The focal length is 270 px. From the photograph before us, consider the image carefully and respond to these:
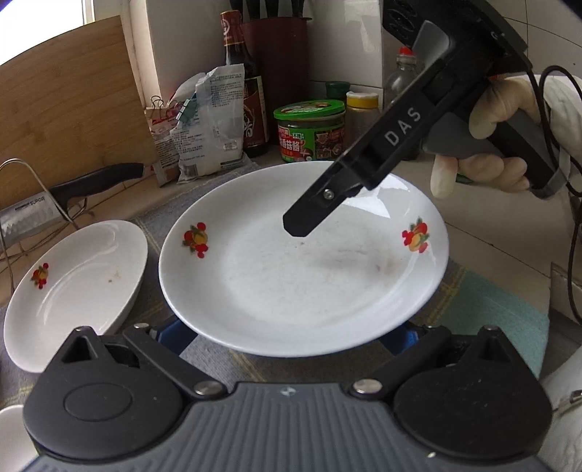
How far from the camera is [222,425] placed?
0.05 meters

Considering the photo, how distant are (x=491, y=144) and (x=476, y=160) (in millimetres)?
15

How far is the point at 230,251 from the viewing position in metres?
0.20

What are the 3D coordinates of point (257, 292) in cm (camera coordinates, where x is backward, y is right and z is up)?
(-17.0, -2.0, -3.2)

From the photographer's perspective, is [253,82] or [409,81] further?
[253,82]

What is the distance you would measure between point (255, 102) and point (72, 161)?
0.28m

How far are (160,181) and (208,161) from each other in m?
0.08

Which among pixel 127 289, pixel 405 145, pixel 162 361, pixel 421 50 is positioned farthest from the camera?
pixel 127 289

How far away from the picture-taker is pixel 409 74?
1.009 ft

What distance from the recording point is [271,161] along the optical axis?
0.41m

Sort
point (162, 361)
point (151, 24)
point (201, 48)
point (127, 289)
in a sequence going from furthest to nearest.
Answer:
1. point (201, 48)
2. point (151, 24)
3. point (127, 289)
4. point (162, 361)

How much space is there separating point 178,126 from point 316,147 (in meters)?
0.19

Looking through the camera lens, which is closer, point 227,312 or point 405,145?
point 405,145

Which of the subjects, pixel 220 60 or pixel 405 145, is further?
pixel 220 60

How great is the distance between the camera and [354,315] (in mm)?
146

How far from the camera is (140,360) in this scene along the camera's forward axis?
0.08 metres

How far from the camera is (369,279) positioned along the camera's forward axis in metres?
0.17

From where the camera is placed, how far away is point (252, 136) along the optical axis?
1.327ft

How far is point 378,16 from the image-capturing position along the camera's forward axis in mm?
289

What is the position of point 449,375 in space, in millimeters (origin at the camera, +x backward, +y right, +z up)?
(-56, 41, -35)

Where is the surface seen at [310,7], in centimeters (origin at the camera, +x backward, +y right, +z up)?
(-35.2, 3.8, 41.4)

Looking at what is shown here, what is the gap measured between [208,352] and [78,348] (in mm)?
110

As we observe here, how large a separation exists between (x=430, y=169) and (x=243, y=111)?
0.29m
